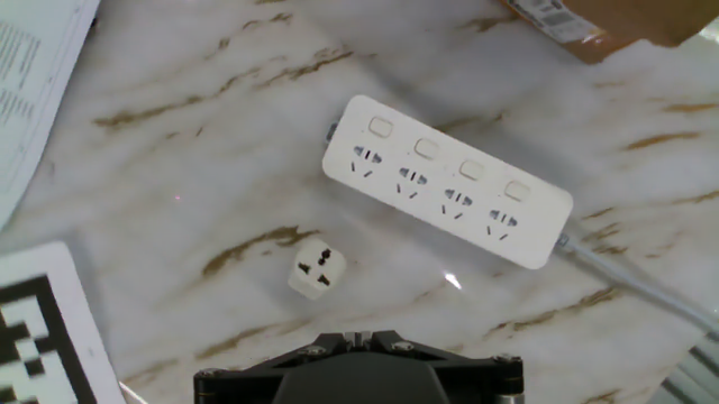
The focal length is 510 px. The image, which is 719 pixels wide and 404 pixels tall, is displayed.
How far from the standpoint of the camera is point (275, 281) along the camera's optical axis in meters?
0.457

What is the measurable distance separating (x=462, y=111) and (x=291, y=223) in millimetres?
183

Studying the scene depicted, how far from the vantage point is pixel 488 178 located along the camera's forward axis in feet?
1.400

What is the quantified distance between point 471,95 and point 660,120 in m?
0.173

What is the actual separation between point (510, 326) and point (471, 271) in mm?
63

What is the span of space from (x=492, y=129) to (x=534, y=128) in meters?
0.037

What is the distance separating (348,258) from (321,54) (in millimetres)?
183

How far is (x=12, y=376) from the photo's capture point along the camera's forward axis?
17.77 inches

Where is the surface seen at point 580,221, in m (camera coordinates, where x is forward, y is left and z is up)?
(0.463, -0.197, -0.011)

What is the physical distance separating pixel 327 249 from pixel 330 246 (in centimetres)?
2.0

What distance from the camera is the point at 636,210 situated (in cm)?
46.3

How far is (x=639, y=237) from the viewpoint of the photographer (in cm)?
46.5

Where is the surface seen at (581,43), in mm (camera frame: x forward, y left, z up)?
(412, -176, 134)

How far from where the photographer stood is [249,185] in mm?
451

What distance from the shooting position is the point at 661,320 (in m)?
0.471

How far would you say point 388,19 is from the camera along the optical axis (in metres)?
0.446

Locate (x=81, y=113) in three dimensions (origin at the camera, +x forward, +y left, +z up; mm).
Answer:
(442, 245, 83)

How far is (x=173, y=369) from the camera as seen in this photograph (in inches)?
18.03
